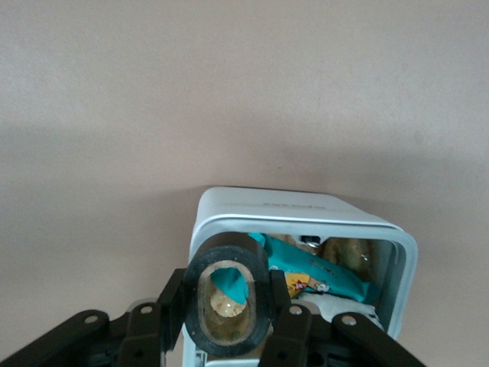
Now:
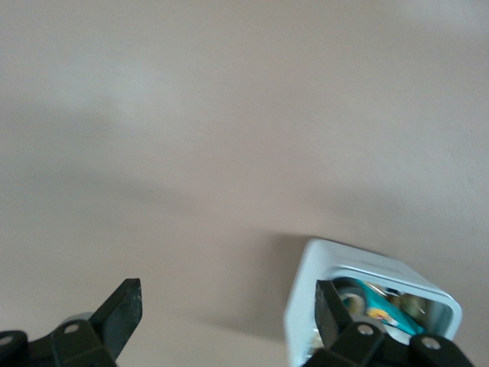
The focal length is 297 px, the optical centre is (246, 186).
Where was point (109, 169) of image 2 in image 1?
out of view
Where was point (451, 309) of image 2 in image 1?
[401, 246]
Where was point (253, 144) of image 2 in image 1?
[76, 57]
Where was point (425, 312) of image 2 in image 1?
[368, 258]
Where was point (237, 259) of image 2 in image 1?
[101, 241]
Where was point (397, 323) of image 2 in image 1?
[327, 287]
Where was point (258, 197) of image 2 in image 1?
[108, 142]
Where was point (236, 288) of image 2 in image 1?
[112, 283]
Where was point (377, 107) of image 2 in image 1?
out of view
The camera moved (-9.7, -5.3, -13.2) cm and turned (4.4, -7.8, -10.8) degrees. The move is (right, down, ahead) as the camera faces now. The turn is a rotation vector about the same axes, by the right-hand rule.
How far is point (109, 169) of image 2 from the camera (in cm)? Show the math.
Match in image 1: out of view, so can't triangulate
Depth by eye: about 41.9 cm
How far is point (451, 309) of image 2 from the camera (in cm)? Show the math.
Match in image 1: (401, 246)
Lens distortion: small
Corrected for the turn = (401, 246) rotated by (-4.4, 7.8, 10.8) degrees = (443, 312)
Parallax in x = 443 - 451 = -8 px, too small to triangulate
Depth by eye: about 30.5 cm
